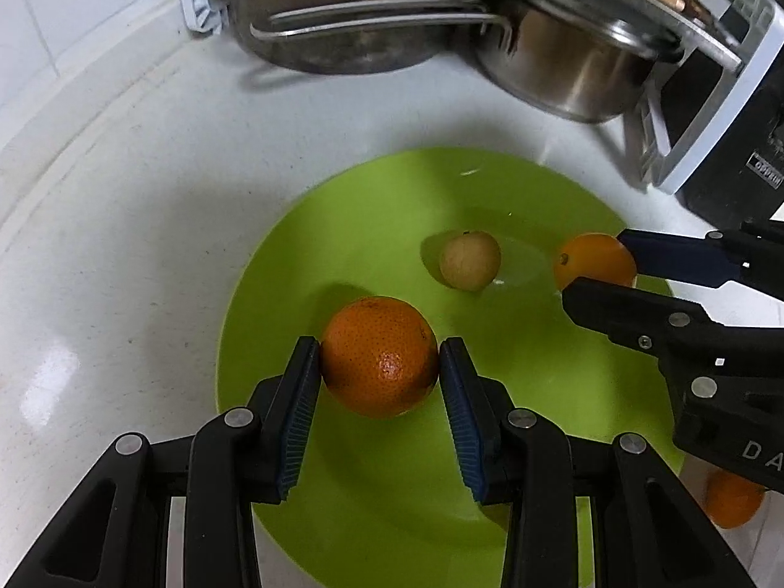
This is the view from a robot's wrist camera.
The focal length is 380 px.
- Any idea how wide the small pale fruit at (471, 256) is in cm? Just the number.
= 2.7
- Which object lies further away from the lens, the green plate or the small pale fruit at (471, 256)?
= small pale fruit
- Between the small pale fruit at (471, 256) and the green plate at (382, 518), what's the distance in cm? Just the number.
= 11.1
